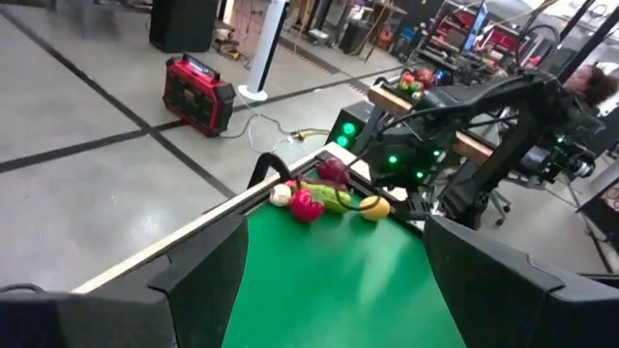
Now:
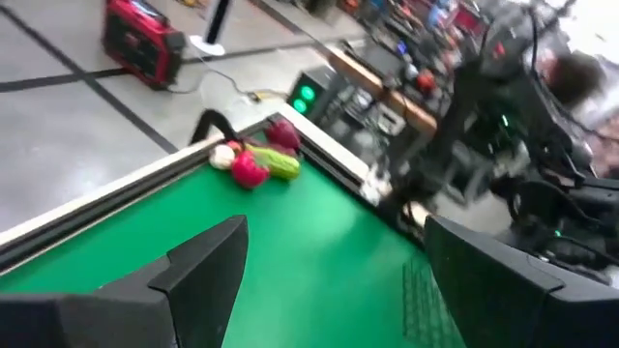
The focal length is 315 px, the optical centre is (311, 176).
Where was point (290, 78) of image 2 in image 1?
[331, 116]
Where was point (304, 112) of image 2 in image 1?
[346, 146]
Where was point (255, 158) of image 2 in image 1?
[311, 193]
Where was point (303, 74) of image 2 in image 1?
[343, 112]
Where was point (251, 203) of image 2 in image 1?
[310, 237]
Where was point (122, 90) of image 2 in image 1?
[181, 139]
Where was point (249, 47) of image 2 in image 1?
[289, 90]
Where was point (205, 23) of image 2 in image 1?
[250, 73]
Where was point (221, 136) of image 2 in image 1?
[278, 176]
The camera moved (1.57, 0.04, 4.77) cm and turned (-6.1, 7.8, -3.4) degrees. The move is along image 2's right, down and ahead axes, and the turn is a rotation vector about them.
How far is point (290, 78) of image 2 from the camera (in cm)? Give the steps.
Match in image 1: (331, 116)
Lens distortion: small
Corrected for the turn = (331, 116) rotated by (6.1, -7.8, 3.4) degrees = (293, 80)
Shift in x = 293 - 290 = 3 px, too small to triangulate
Estimated depth ~ 330.9 cm
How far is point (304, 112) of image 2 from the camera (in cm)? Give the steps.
Match in image 1: (346, 146)
Lens distortion: small
Corrected for the turn = (346, 146) rotated by (6.1, -7.8, 3.4) degrees = (306, 113)
Shift in x = 306 - 304 = 2 px, too small to triangulate
Estimated depth ~ 234.6 cm
